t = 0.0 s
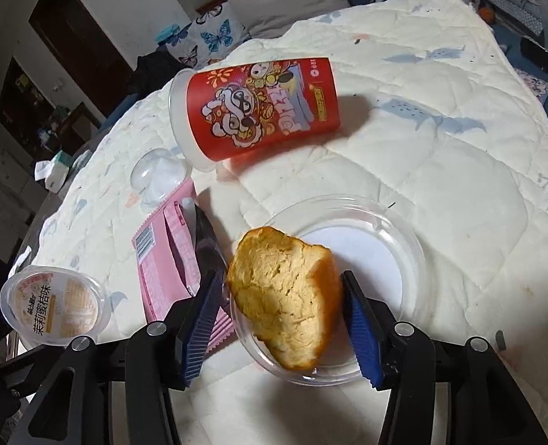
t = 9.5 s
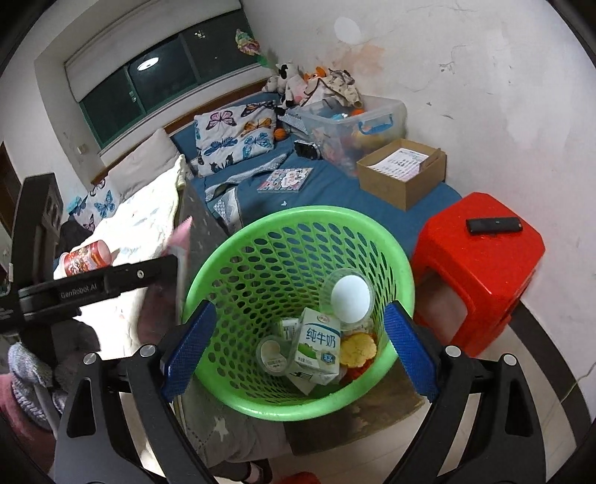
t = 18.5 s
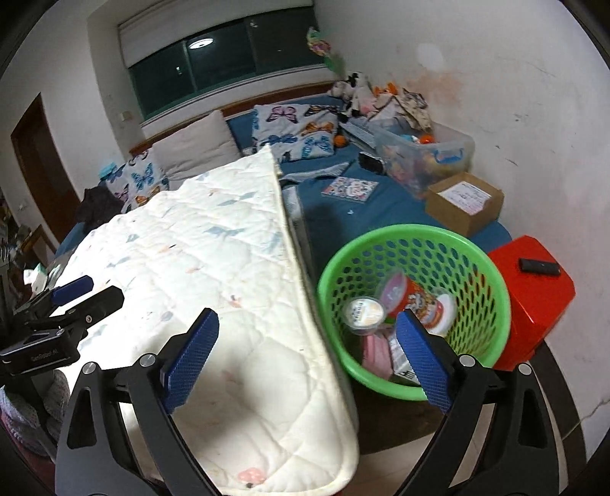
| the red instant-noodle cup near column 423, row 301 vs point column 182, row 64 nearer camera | the red instant-noodle cup near column 423, row 301 |
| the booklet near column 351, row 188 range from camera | 101 cm |
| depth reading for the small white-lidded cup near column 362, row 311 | 34 cm |
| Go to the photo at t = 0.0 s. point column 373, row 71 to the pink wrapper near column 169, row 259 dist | 24 cm |
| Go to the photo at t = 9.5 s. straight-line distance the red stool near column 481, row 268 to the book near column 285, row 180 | 82 cm |
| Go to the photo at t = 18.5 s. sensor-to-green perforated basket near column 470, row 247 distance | 30 cm |
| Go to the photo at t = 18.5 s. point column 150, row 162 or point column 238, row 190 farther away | point column 150, row 162 |
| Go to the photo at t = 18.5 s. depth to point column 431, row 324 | 35 cm |
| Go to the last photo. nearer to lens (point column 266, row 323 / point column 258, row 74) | point column 266, row 323 |
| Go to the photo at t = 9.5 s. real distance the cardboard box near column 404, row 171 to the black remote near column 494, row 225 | 37 cm |
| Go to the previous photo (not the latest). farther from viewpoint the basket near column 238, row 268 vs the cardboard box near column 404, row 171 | the cardboard box |
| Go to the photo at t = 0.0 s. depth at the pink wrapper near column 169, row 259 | 15 cm |
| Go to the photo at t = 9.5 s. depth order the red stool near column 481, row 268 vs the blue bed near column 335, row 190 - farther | the blue bed |
